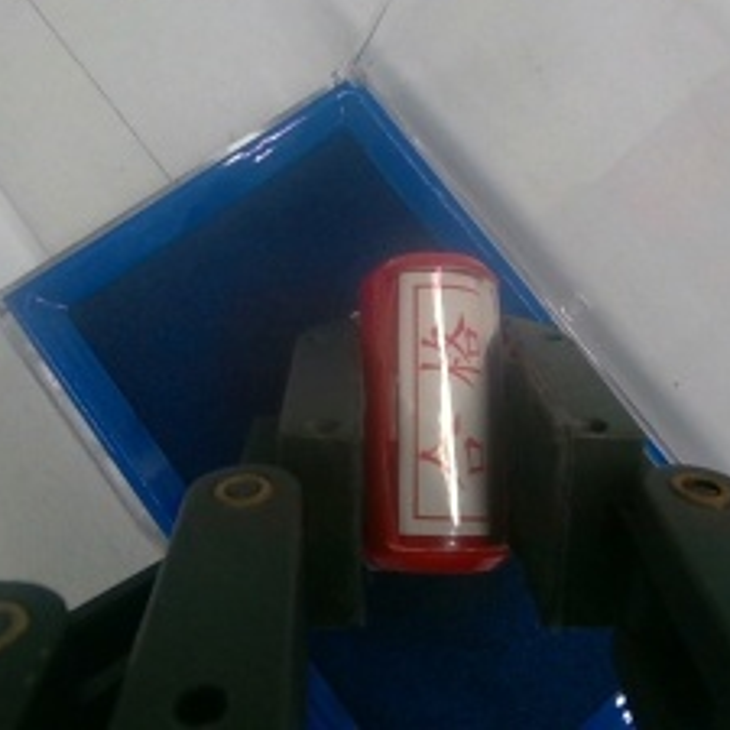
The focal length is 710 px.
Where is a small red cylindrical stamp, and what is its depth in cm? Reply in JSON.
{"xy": [429, 303], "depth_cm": 9.2}
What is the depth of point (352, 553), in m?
0.076
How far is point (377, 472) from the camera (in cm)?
8.8
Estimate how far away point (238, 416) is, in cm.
13.0
